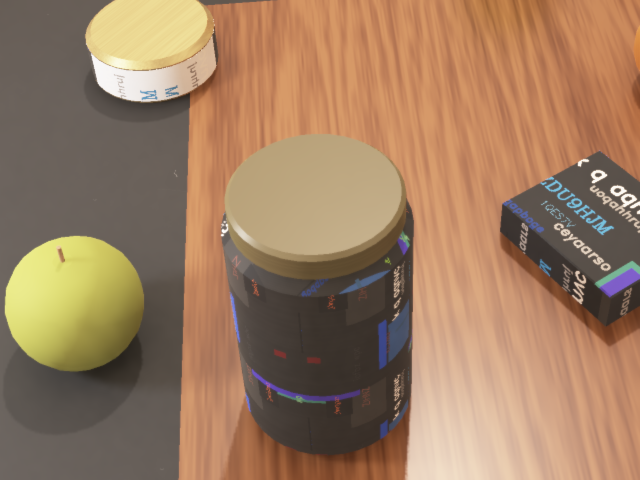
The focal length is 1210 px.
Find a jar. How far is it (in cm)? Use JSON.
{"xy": [321, 290], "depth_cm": 50.7}
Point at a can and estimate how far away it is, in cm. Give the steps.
Pixel: (152, 48)
Opposite edges: (88, 51), (217, 51)
Size in pixels = 217 − 88 = 129 px
Real size ≈ 8.4 cm
Distance from the camera = focal length × real size / size in pixels = 1210 × 8.4 / 129 = 78.8 cm
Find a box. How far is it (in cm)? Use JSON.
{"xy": [583, 234], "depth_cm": 66.2}
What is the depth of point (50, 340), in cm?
60.4
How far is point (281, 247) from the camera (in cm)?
50.0
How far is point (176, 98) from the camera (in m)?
0.795
